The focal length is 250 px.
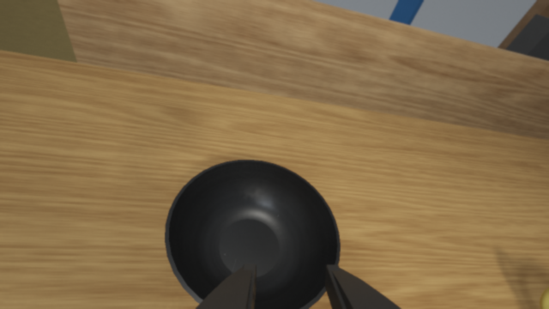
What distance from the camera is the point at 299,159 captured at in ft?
1.209

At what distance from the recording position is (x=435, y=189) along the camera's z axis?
391 mm

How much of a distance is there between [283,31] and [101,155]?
0.478 m

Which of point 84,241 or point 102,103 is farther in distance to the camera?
point 102,103

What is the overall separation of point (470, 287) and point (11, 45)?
193.7 centimetres

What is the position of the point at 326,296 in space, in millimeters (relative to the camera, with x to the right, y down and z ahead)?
(50, 136, 238)

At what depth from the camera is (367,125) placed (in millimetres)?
482

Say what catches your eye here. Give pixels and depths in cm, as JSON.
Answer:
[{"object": "bowl", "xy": [254, 231], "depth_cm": 26.5}]

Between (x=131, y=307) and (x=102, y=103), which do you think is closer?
(x=131, y=307)

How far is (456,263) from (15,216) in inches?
18.39

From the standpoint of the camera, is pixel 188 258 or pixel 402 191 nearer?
pixel 188 258

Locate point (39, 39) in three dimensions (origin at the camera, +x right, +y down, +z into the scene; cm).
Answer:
(-116.0, -57.0, 122.9)

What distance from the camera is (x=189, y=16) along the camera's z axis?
1.825 feet

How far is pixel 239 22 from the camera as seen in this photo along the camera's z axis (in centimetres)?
57.3

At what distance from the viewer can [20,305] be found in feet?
0.602

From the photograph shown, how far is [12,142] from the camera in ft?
0.914

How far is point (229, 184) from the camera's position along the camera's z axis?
0.893 ft

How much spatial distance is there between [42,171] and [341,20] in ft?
2.022
